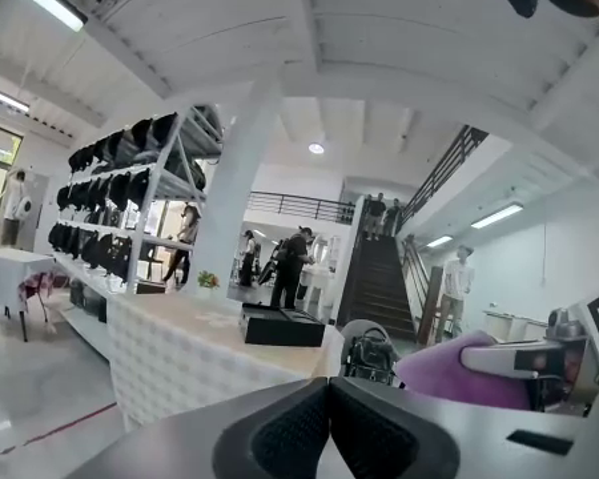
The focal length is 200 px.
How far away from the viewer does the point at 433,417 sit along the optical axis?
0.150 ft

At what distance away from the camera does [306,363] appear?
0.459m

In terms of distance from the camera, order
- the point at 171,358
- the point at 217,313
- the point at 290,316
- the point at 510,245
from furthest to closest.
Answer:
the point at 510,245
the point at 217,313
the point at 290,316
the point at 171,358

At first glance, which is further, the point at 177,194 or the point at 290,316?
the point at 177,194

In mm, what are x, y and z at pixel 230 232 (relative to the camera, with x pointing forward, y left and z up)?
(1559, 528, 65)

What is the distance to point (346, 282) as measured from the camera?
307.9cm

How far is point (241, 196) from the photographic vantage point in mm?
1607

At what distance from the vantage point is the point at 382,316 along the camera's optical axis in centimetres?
314.2

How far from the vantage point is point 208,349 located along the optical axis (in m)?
0.464

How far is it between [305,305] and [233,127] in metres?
2.595

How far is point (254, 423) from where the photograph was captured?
54 mm

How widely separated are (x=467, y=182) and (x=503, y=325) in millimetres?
2048

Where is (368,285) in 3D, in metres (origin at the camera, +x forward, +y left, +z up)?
(3.666, -1.324, -0.871)

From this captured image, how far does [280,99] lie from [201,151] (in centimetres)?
85.9

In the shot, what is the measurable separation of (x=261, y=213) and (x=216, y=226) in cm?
569.3

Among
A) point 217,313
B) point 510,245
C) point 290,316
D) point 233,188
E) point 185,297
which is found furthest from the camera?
point 510,245

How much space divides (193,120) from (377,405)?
68.93 inches

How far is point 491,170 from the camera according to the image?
5.754 feet

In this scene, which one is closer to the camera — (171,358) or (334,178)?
(171,358)

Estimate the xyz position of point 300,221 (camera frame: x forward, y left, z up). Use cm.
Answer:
(669.2, -1.5, 59.3)

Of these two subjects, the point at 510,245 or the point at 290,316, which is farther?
the point at 510,245

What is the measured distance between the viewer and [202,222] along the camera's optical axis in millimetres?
1485

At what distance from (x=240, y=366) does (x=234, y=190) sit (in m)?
1.331
